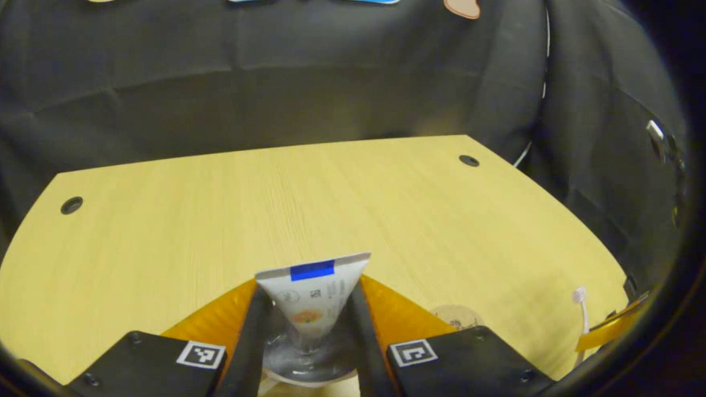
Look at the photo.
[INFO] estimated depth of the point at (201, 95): 18.4 in
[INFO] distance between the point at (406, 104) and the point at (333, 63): 10.1 in
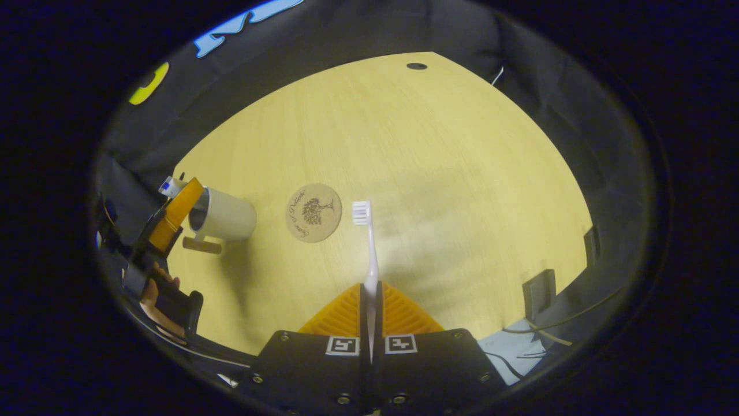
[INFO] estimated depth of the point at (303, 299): 9.7 in
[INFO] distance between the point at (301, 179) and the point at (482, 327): 15.9 in
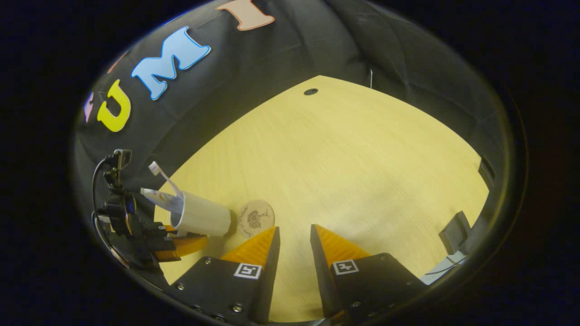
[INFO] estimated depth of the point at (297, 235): 8.8 in
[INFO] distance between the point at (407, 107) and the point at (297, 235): 17.1 in
